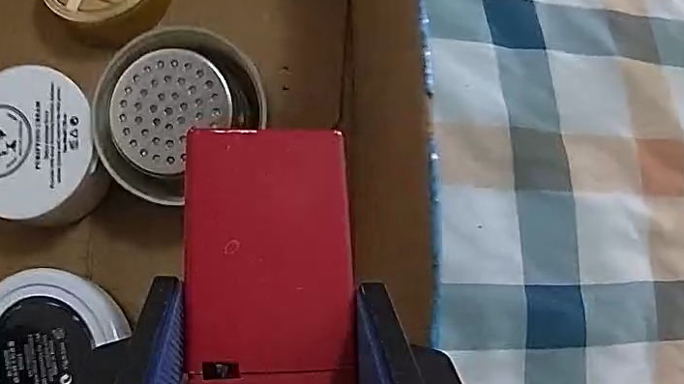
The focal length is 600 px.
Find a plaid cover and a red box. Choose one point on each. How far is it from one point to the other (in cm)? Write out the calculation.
Plaid cover: at (660, 223), depth ≈ 25.6 cm
Red box: at (268, 262), depth ≈ 11.0 cm
Gap across the image ≈ 20.2 cm
Depth gap = 25.6 - 11.0 = 14.6 cm
Distance = √(gap across the image² + depth gap²) = √(20.2² + 14.6²) = 24.9 cm
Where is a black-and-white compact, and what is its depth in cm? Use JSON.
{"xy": [41, 344], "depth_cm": 22.6}
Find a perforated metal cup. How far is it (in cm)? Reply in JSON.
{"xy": [178, 107], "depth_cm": 22.5}
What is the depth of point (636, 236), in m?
0.255
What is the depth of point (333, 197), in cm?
11.6
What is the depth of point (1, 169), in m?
0.242
